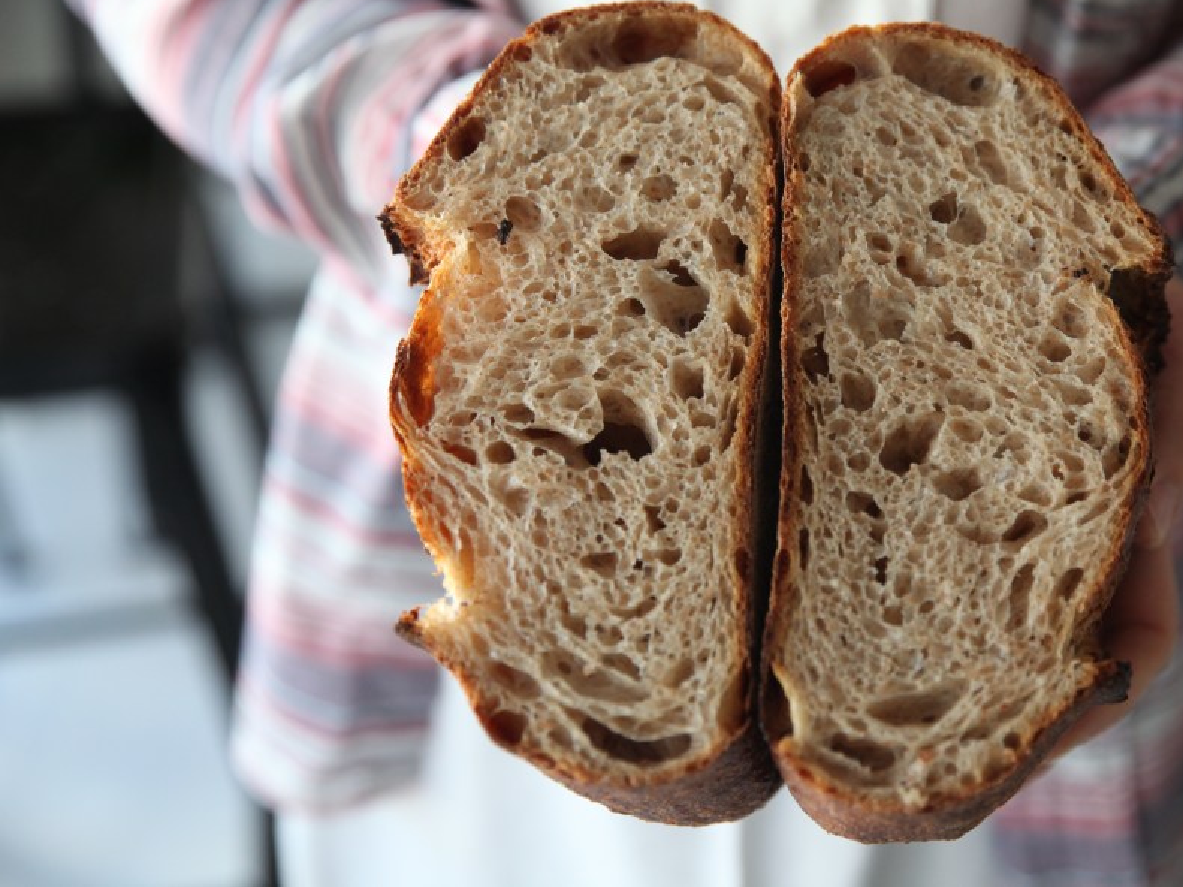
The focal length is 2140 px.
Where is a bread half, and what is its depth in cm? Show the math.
Position in the image: (597, 401)
Edges: (591, 9), (610, 806)
Apparent size = sqrt((610 - 591)**2 + (806 - 9)**2) = 797 px
True size ~ 20.2 cm
Depth = focal length * true size / apparent size = 2140 * 20.2 / 797 = 54.2 cm
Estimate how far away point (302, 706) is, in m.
0.797
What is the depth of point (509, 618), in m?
0.534
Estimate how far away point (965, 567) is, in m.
0.542
